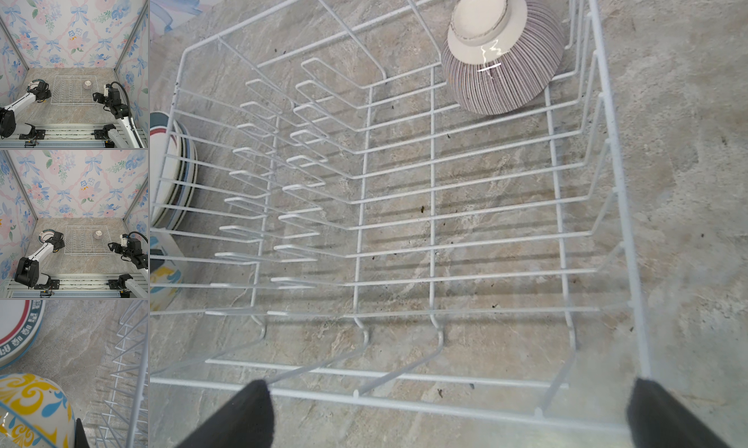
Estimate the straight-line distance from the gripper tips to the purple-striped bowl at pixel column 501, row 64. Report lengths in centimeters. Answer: Estimated at 25.1 cm.
